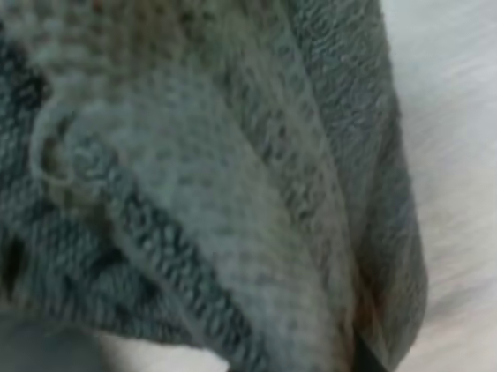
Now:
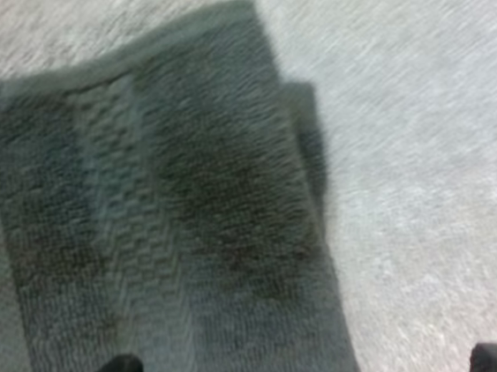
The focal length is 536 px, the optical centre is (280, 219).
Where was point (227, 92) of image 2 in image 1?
out of view
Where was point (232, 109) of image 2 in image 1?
out of view
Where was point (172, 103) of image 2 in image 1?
out of view
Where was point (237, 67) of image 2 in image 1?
out of view
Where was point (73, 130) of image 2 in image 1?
out of view
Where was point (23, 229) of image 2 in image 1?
out of view
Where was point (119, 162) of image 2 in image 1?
out of view
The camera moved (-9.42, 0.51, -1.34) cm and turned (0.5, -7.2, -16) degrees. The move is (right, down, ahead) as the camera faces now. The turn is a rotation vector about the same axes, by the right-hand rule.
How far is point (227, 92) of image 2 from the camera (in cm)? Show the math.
In image 1: out of view, so can't triangulate
Depth by eye ~ 12.8 cm
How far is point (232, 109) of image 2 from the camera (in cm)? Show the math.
In image 1: out of view, so can't triangulate
Depth by eye ~ 12.8 cm
